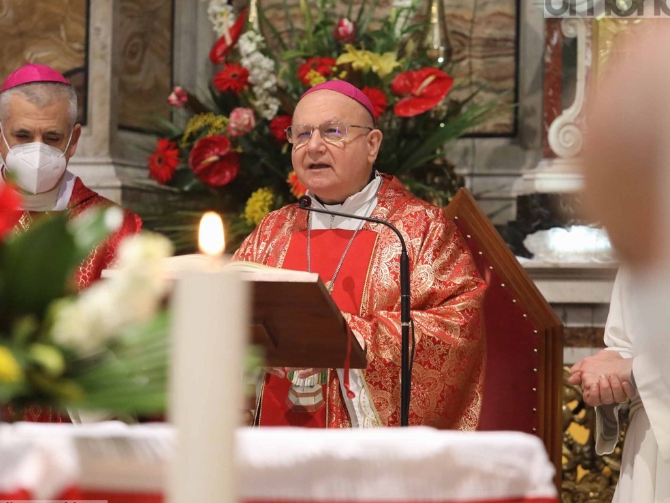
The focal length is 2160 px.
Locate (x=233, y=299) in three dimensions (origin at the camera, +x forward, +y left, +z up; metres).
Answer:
(1.83, 0.09, -0.04)

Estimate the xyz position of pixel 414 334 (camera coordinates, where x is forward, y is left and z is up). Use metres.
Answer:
(6.95, -0.26, -0.27)

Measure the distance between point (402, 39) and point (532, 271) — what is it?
4.23 feet

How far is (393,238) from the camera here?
25.5 ft

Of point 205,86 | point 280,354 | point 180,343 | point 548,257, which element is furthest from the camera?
point 205,86

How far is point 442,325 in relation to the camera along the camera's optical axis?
23.5ft

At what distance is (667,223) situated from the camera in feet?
5.89

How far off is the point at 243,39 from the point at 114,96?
5.13 ft

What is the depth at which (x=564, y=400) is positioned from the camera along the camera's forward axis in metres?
9.70

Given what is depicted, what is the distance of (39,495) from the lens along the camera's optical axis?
8.06ft

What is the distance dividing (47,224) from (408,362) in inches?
136

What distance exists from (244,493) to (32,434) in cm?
27

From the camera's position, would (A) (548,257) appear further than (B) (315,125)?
Yes

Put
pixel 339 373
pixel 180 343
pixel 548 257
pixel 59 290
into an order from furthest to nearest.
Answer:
pixel 548 257 > pixel 339 373 > pixel 59 290 > pixel 180 343

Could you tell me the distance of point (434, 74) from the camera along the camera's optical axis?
31.7 ft

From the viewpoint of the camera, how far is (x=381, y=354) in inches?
274

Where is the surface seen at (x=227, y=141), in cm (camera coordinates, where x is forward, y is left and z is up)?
(989, 49, 50)

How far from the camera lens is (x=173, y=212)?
34.0ft

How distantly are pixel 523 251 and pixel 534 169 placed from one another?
72 cm

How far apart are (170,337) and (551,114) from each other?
8.60 meters

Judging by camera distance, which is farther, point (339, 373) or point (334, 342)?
point (339, 373)

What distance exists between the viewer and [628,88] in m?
1.87

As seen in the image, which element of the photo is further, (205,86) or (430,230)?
(205,86)
